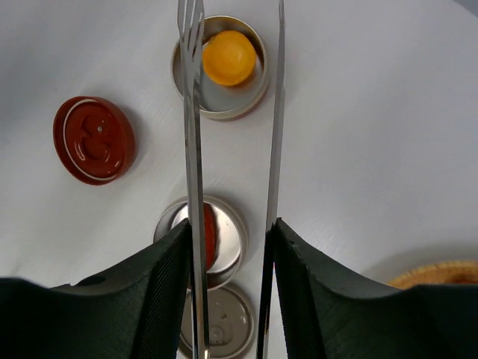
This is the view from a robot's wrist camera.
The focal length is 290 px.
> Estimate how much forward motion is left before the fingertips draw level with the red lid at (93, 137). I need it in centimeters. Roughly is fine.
21 cm
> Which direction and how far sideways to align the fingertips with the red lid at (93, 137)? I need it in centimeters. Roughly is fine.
Left: 19 cm
